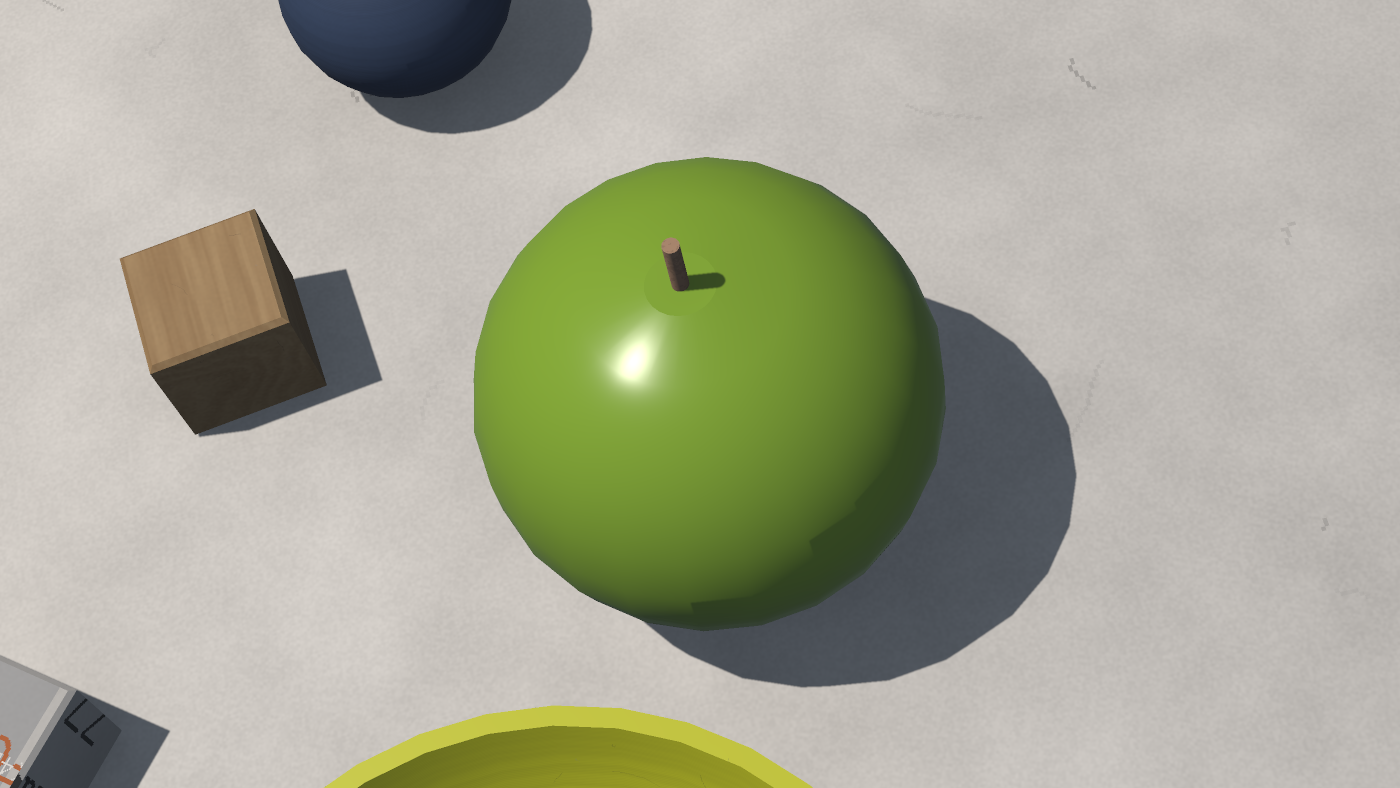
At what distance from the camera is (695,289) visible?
0.975 ft

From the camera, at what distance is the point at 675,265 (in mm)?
291

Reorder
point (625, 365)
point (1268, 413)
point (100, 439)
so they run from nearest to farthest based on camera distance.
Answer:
point (625, 365), point (1268, 413), point (100, 439)

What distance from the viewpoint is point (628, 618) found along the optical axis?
347mm

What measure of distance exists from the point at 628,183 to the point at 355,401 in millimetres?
82

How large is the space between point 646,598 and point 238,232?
10.4cm

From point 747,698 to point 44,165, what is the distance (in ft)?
0.565

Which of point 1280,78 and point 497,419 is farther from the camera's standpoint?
point 1280,78

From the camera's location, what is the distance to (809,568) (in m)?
0.305

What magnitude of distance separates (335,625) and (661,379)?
0.090 m

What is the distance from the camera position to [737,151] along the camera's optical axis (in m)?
0.386

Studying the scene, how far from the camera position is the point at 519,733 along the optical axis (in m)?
0.304

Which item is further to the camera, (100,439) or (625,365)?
(100,439)

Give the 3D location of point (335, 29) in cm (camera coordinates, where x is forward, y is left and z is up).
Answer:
(37.2, 6.3, 6.3)

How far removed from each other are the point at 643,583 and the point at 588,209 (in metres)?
0.055

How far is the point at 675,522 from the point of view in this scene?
29.6cm

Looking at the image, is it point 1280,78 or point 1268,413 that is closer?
point 1268,413

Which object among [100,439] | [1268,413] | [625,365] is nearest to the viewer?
[625,365]

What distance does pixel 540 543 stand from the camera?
0.313 meters

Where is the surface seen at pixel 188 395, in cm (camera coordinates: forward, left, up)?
(36.1, 8.6, 0.0)

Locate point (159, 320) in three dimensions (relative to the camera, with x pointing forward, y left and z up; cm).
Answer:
(35.6, 8.9, 1.2)

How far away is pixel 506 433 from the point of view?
12.09 inches

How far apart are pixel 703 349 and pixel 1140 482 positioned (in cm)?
9.1
